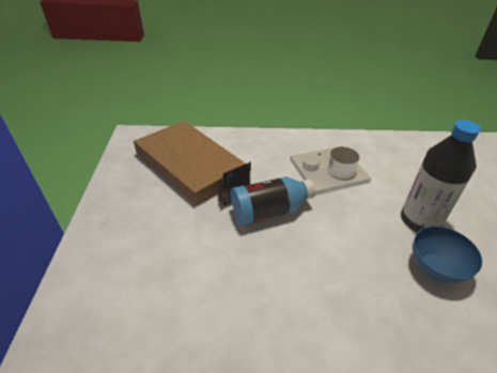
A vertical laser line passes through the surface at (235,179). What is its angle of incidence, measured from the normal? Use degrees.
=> 90
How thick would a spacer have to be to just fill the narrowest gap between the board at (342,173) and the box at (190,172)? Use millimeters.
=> 90
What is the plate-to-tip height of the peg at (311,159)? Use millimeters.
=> 13
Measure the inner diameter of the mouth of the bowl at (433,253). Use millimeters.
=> 84
